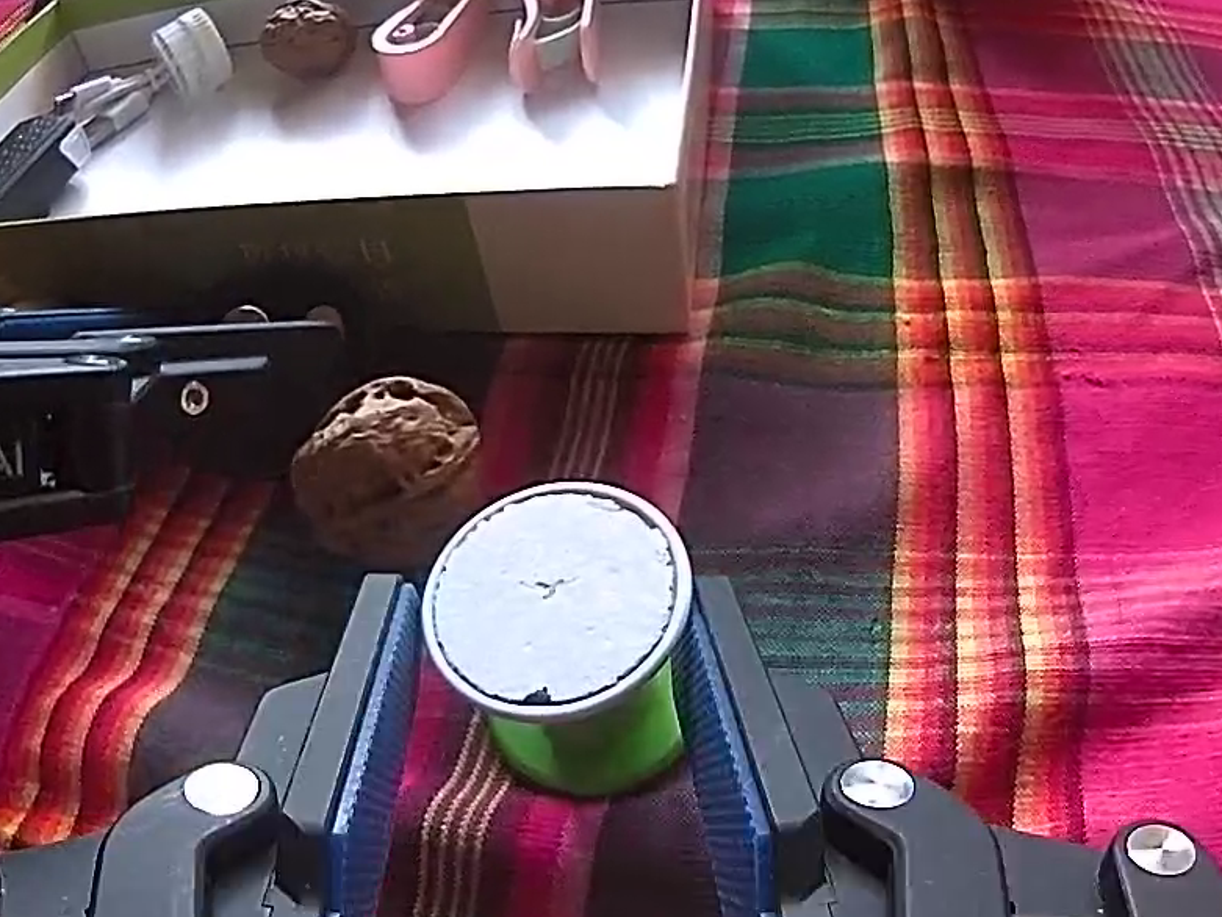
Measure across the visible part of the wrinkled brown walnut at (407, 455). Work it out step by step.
Real size ≈ 3.3 cm
Edges: (327, 548), (457, 398)
Size in the image = √((457 − 327)² + (548 − 398)²) = 198 px
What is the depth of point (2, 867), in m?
0.069
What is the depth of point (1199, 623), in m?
0.120
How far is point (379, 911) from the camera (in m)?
0.120
